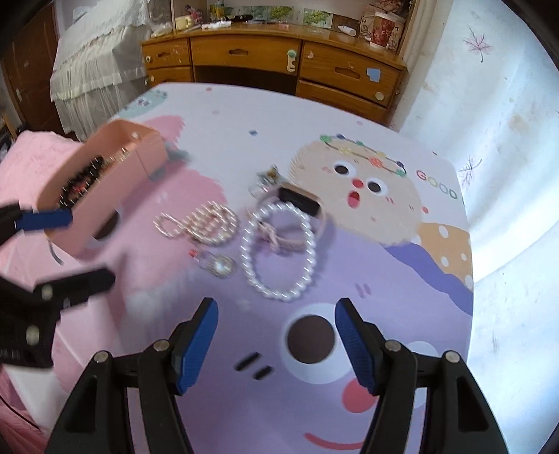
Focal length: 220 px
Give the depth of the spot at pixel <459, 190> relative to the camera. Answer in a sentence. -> It's about 276 millimeters away.
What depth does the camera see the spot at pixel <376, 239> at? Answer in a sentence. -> I'd say 211 millimeters.
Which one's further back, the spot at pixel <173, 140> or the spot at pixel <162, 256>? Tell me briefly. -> the spot at pixel <173, 140>
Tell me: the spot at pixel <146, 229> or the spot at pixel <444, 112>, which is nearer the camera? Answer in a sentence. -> Pretty sure it's the spot at pixel <146, 229>.
